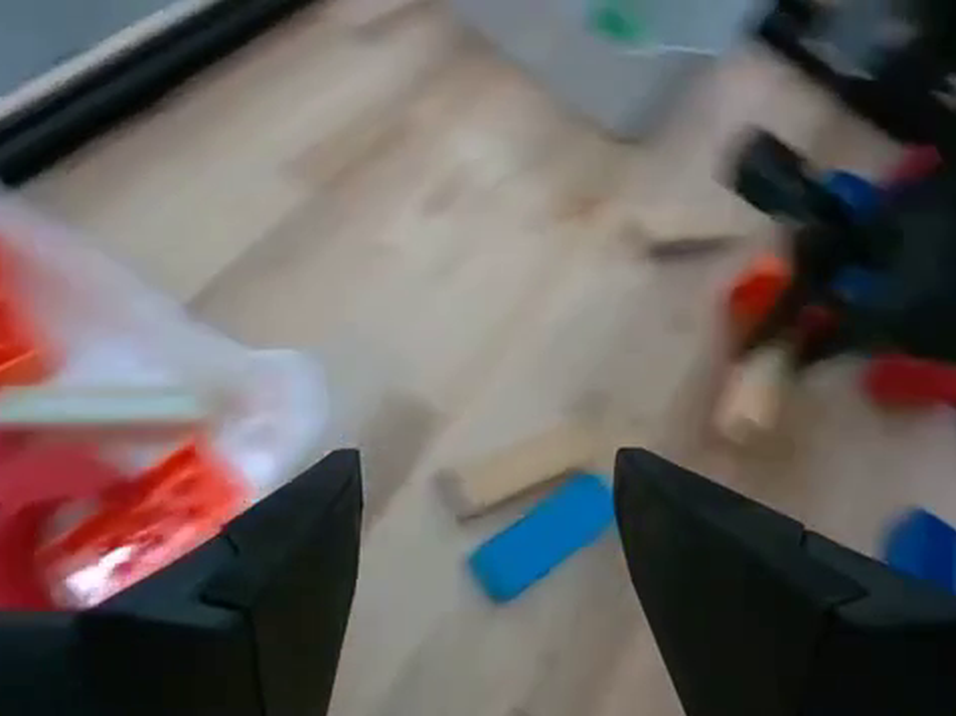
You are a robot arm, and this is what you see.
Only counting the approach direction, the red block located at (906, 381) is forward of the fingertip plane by 279 millimeters.
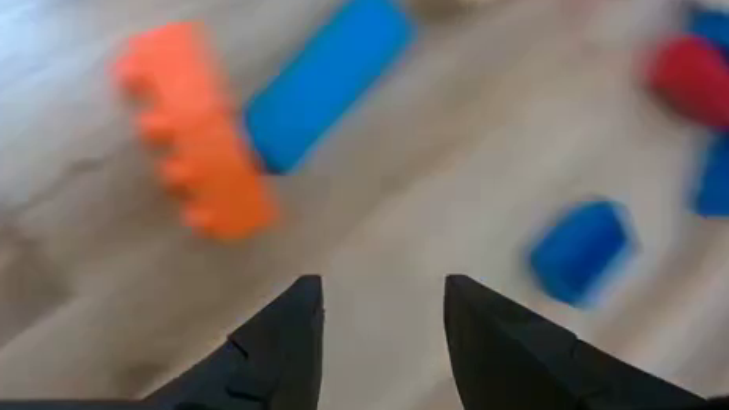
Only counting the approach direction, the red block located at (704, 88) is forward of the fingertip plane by 180 millimeters.
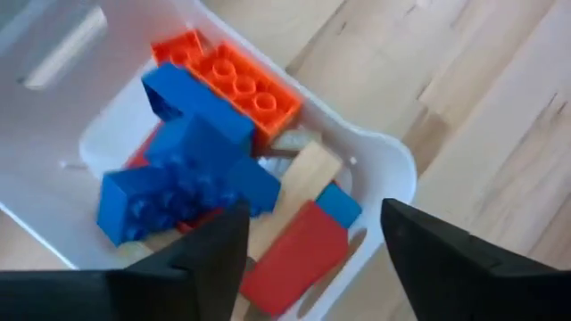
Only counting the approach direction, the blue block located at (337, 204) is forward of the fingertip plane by 49 millimeters.
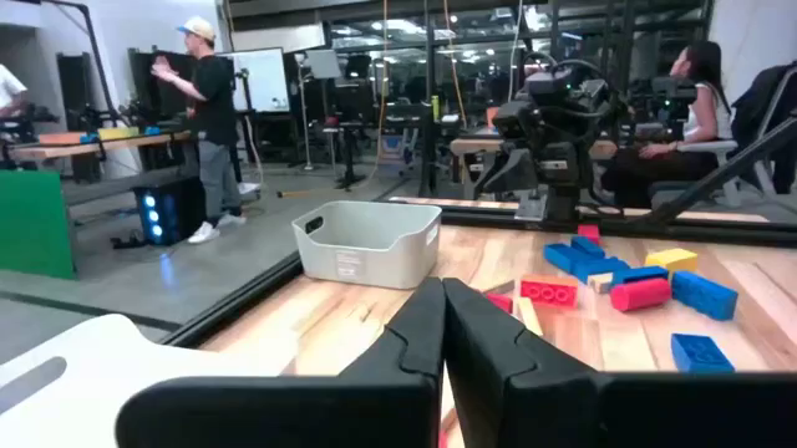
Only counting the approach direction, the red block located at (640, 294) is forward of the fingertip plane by 276 millimeters.
